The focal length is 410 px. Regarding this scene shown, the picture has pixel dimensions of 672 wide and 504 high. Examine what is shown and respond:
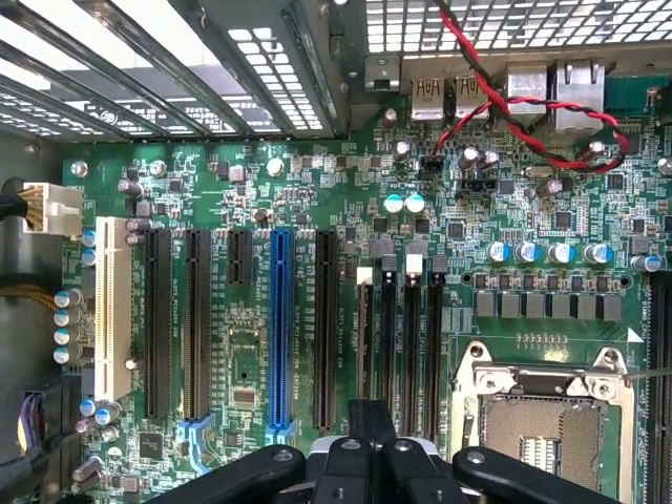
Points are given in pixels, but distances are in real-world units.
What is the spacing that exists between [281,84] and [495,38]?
0.075 metres

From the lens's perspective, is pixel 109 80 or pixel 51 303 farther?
pixel 51 303

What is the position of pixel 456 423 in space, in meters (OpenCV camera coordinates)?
(0.055, 0.075, 0.185)

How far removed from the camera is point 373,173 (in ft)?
0.623

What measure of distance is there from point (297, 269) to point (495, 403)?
0.107 metres

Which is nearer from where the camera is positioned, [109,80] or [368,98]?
[109,80]

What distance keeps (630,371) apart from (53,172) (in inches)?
11.35

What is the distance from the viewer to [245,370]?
19.8 cm

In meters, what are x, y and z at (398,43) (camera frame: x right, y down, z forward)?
(0.022, -0.075, 0.145)

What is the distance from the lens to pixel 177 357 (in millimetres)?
201

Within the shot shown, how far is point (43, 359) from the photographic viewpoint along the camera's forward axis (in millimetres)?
202

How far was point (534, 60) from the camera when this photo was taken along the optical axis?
0.151 m

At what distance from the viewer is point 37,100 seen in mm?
148

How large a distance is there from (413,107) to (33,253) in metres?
0.191

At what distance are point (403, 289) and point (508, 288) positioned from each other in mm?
46

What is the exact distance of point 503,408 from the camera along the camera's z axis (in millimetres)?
182

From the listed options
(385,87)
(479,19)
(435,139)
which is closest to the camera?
(479,19)

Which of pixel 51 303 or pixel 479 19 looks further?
pixel 51 303

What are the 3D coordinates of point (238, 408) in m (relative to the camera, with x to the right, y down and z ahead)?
(-0.046, 0.073, 0.199)

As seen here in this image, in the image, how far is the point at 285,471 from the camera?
0.087m

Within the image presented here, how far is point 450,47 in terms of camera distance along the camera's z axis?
0.147m

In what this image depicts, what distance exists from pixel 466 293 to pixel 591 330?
0.183ft

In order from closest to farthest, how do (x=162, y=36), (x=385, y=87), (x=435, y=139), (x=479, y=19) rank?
(x=162, y=36)
(x=479, y=19)
(x=385, y=87)
(x=435, y=139)
